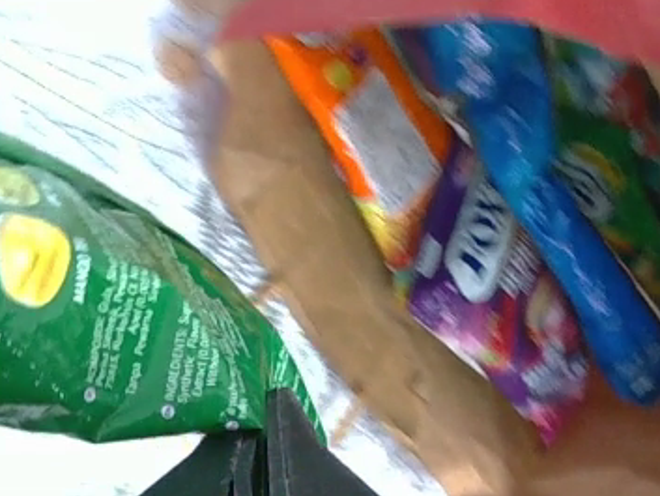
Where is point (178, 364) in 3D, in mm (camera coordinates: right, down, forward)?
(-24, 18, 114)

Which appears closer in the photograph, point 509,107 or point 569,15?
point 569,15

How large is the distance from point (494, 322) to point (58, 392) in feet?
1.02

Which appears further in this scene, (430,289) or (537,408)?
(537,408)

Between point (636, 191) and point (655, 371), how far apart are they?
0.10 m

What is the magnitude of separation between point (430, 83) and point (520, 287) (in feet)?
0.38

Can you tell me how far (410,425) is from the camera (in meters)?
0.40

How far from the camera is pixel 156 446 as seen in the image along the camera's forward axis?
0.28 metres

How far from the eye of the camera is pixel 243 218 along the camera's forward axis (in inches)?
12.82

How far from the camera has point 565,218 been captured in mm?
365

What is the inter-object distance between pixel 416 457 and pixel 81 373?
1.068 feet

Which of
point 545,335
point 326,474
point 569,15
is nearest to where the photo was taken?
point 326,474

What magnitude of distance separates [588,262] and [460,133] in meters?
0.09

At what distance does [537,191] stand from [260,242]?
0.441 feet

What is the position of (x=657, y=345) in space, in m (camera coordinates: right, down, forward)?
(0.174, 0.052, 0.398)

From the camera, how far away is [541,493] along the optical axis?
41.8 centimetres

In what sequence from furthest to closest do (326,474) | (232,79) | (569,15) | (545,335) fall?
1. (545,335)
2. (232,79)
3. (569,15)
4. (326,474)

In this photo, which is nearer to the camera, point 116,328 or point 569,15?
point 116,328

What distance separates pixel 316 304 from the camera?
0.35 m

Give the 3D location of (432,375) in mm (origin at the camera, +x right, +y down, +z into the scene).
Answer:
(58, 73, 421)

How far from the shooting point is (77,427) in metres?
0.10

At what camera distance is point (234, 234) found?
320 millimetres

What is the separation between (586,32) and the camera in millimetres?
245
